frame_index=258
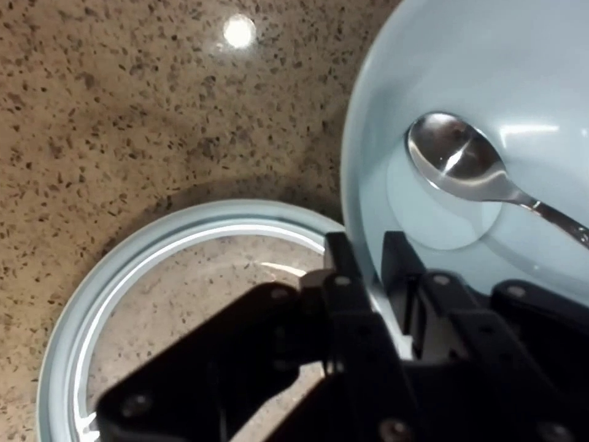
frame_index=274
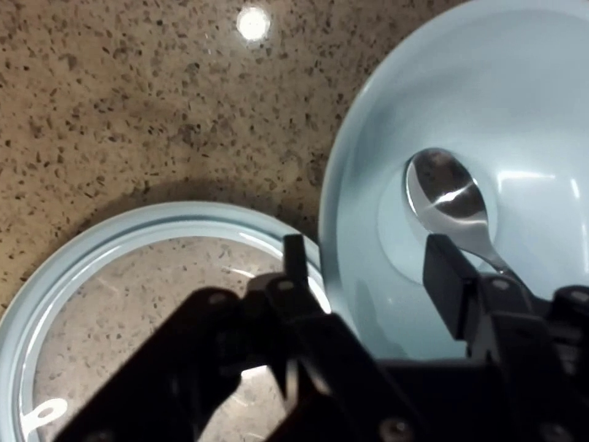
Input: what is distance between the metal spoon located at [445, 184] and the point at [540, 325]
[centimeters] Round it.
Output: roughly 15 centimetres
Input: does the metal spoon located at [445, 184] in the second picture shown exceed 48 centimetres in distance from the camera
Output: No
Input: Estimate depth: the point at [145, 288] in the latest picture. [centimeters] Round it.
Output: It's about 22 centimetres away.
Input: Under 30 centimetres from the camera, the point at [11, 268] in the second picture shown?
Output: Yes
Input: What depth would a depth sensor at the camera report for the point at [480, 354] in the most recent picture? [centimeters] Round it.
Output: I'd say 11 centimetres.
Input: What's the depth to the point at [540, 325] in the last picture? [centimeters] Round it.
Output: Estimated at 10 centimetres.
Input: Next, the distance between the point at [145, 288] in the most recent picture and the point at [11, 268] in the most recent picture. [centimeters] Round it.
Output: Close to 6 centimetres.
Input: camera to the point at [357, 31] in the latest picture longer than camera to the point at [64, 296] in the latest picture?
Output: Yes
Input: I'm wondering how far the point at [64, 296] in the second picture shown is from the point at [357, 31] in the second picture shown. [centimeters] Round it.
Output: 20 centimetres
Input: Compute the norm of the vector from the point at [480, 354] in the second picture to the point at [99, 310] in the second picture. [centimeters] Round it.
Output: Around 18 centimetres, point to point.
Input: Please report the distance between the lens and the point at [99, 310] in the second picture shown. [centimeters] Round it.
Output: Looks like 22 centimetres.
